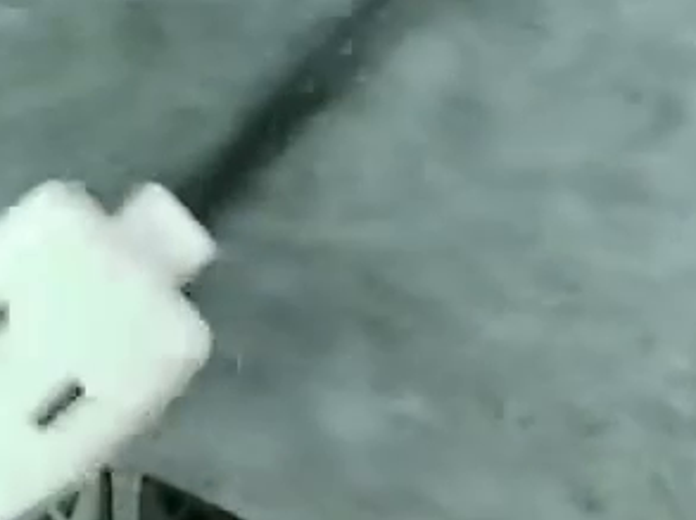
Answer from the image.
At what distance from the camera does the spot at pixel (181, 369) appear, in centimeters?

11.4 cm

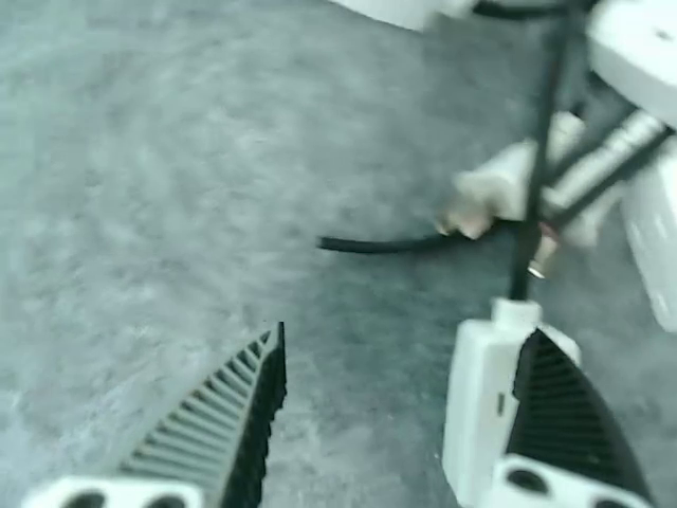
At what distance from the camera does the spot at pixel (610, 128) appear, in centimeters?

13.9 cm

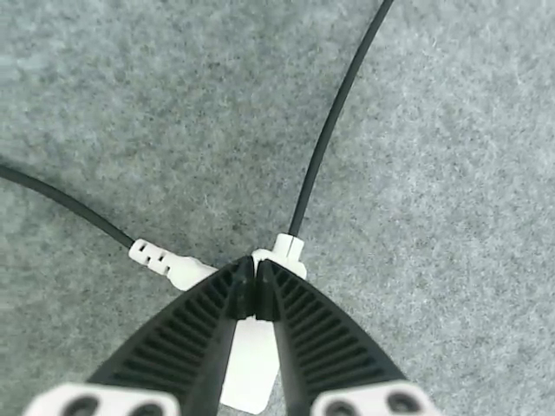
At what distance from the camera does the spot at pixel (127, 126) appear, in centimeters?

13.6 cm

